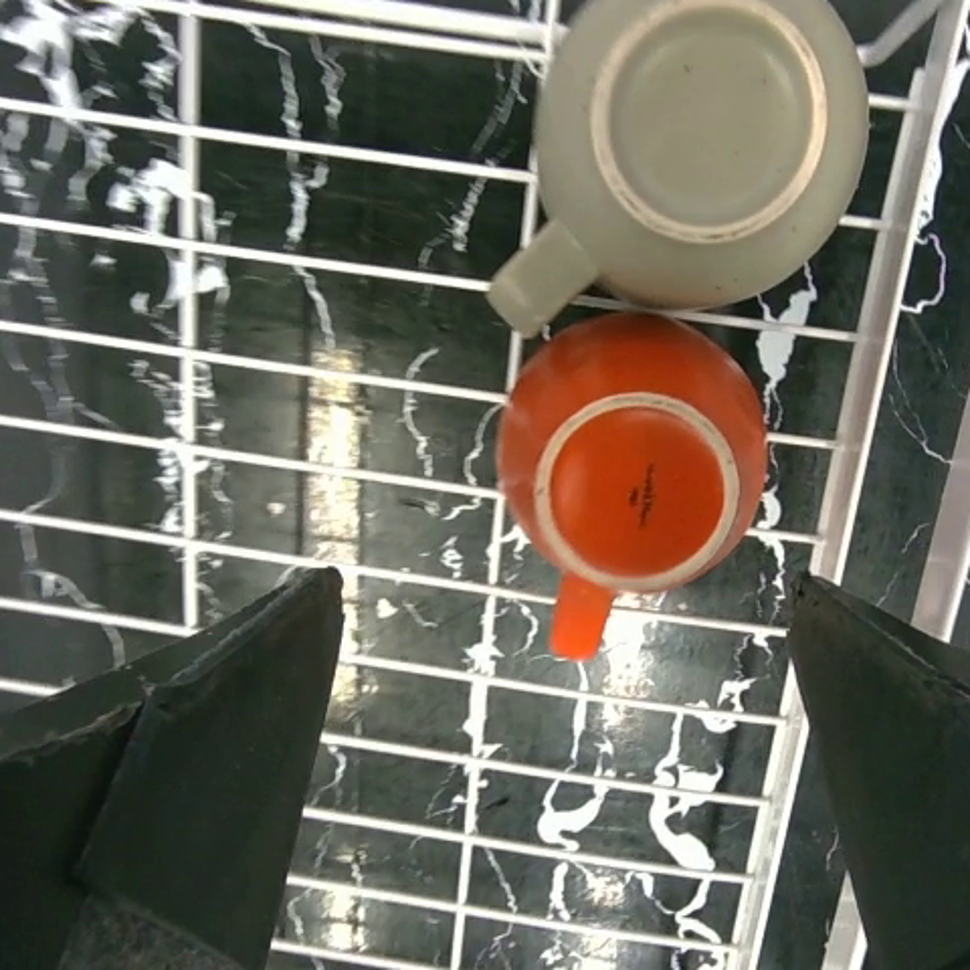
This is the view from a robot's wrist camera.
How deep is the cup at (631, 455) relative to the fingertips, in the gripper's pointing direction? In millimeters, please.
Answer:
roughly 19 millimetres
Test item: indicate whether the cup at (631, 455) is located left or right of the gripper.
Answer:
right
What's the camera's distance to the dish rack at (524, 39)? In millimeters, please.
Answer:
roughly 220 millimetres
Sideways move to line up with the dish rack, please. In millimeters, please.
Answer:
left: 10 millimetres
